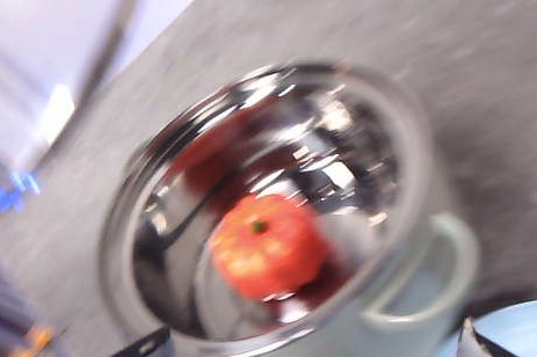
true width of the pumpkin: 7.7 cm
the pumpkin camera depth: 35.1 cm
